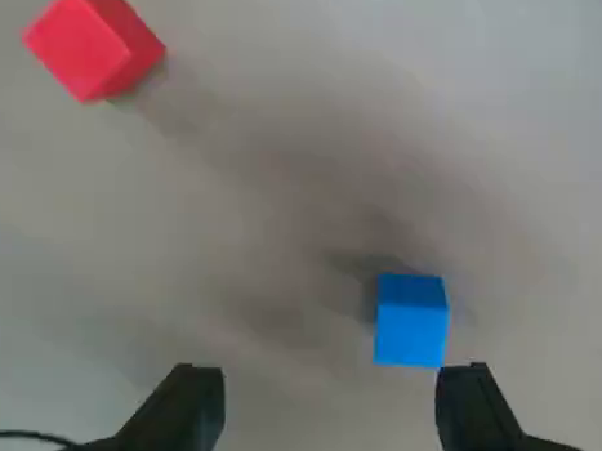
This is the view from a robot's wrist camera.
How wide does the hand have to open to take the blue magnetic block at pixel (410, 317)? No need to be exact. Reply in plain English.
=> The breadth of the blue magnetic block at pixel (410, 317) is about 4 centimeters.
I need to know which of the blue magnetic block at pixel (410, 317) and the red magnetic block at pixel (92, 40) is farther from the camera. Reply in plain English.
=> Comparing the red magnetic block at pixel (92, 40) and the blue magnetic block at pixel (410, 317), the more distant object is the blue magnetic block.
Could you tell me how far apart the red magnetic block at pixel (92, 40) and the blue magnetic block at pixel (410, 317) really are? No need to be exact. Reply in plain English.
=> The estimated distance from the blue magnetic block at pixel (410, 317) to the red magnetic block at pixel (92, 40) is 19 centimeters.
